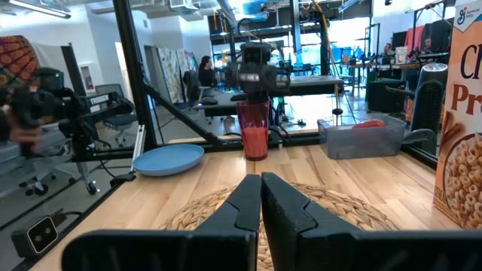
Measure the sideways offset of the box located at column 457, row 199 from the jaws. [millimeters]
My estimate is 293 mm right.
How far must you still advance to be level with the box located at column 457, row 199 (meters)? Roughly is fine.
0.19 m.
